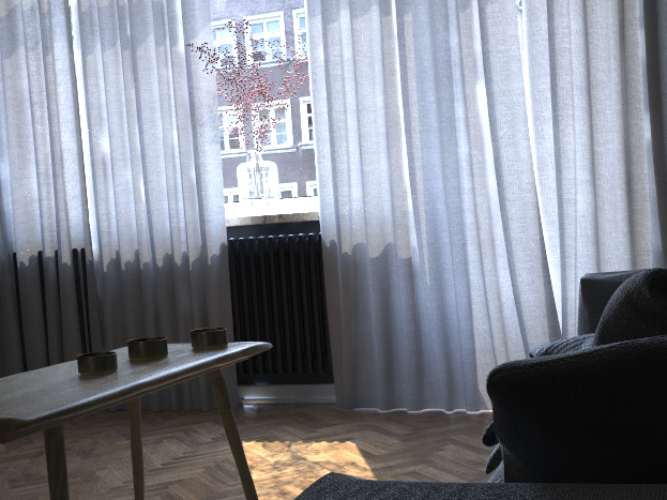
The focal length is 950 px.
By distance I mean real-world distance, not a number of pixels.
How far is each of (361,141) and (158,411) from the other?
151 cm

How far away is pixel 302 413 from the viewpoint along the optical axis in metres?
3.93

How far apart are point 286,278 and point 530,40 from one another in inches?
54.9

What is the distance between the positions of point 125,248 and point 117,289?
20cm

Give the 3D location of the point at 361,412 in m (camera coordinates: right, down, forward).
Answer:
(0.11, 0.67, 3.86)

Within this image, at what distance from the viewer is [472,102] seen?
3.64 metres

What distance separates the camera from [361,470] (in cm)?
294

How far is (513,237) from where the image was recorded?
3599 mm

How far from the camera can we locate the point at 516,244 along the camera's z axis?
142 inches

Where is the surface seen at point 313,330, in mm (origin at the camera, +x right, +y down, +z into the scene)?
(-86, 344, 4059)

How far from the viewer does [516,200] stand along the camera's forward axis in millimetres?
3598

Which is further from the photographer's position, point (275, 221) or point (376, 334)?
point (275, 221)

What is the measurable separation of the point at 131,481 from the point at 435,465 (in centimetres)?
97

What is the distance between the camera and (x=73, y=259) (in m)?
4.41

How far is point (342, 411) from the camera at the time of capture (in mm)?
3916

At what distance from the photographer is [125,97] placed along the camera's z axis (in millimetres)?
4200

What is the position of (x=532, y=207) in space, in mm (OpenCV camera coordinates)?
(764, -165, 3617)

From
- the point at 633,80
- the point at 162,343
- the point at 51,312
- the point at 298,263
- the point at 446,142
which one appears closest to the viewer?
the point at 162,343

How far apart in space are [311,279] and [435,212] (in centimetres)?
62

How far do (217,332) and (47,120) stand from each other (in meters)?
2.92

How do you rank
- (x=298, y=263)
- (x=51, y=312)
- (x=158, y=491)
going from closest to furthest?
(x=158, y=491) < (x=298, y=263) < (x=51, y=312)

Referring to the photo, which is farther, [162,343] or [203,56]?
[203,56]
